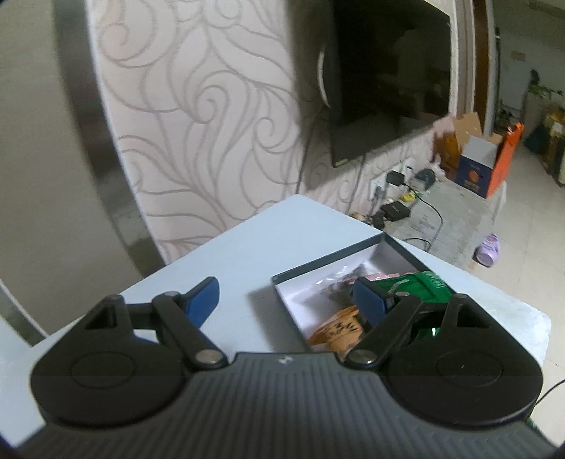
- How far off is the surface at 247,128 from whoever took this picture? Reply in plain English.
- Seen from the camera, the surface at 247,128 lies at a depth of 53.4 cm.
- Tell me the distance between the camera and the surface at 257,440. Reply in plain English.
- The distance between the lens and the surface at 257,440 is 3.6 cm.
- Does the camera see the surface at 495,187 from a shorter distance than the surface at 269,135?
- no
- Work out how far the surface at 493,227 is from the camera's viewpoint. Reply in plain English.
- In this image, the depth of the surface at 493,227 is roughly 155.5 cm.
- Give me the depth of the surface at 272,259. Reply in plain English.
- The scene depth at the surface at 272,259 is 38.9 cm.
- I need to know if the surface at 224,324 is closer than 50 cm to the camera.
- yes
- How far is it from the surface at 257,440 over to the surface at 495,187? Reply in plain English.
- The distance separating the surface at 257,440 and the surface at 495,187 is roughly 159.3 cm.
